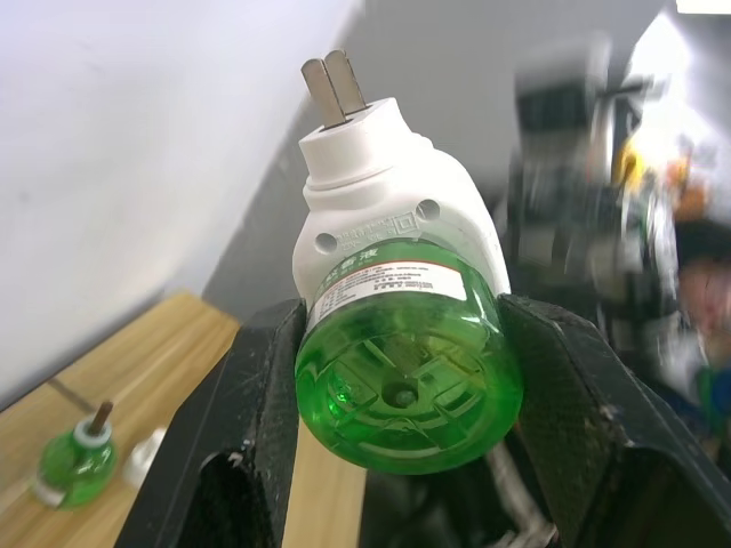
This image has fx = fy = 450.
The distance from the camera to pixel (335, 106) exceeds that to the green liquid bottle at (399, 361) by 24mm.
The photo places pixel (454, 325) at a depth of 78mm.
Out of pixel (118, 362) and pixel (34, 420), the one further from the camera is pixel (118, 362).
In camera coordinates, pixel (89, 432) has a depth of 317mm.
In this image, the depth of pixel (138, 417) is roughly 389mm.
The actual distance between the green liquid bottle at (399, 361) and pixel (454, 325) is close to 12mm.
The scene depth at pixel (458, 396) is 86mm.
